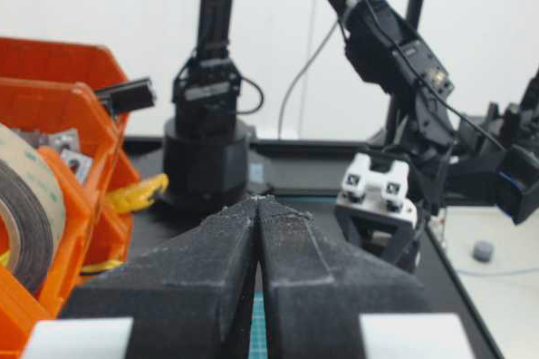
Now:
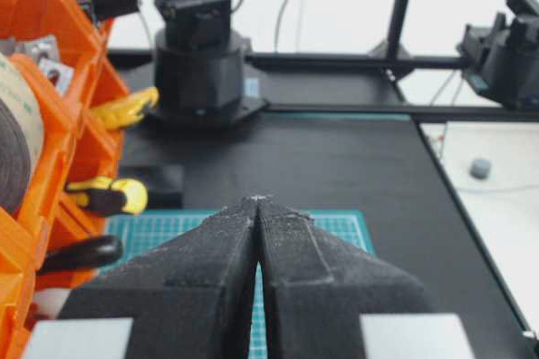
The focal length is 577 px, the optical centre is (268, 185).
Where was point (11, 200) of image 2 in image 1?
[32, 282]
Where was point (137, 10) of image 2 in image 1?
[151, 104]
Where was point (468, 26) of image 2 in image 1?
[463, 115]
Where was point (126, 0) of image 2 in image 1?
[142, 95]
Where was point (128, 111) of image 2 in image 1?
[139, 197]
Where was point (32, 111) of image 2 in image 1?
[56, 198]
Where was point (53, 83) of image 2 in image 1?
[74, 172]
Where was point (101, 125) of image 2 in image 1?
[113, 210]
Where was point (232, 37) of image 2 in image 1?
[238, 125]
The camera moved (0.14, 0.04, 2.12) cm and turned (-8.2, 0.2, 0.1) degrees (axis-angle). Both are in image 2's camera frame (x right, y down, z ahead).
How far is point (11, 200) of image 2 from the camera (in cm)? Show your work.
In image 1: (32, 282)
Lens distortion: small
Corrected for the turn = (32, 282) rotated by (8.2, -0.2, -0.1) degrees = (33, 199)
Parallax in x = 33 - 11 = 22 px
Pixels from centre = 33 - 268 = -235 px
Depth = (focal length · move right - pixels from centre · move ahead) / parallax = (577 · 0.14 - (-235) · 2.12) / 22 = (80.78 - (-498.2)) / 22 = 578.98 / 22 = 26.3 cm
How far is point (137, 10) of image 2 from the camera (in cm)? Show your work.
In image 1: (151, 104)
Lens distortion: small
Corrected for the turn = (151, 104) rotated by (8.2, -0.2, -0.1) degrees = (145, 18)
Parallax in x = 145 - 137 = 8 px, too small to triangulate
Estimated depth ≈ 41.5 cm
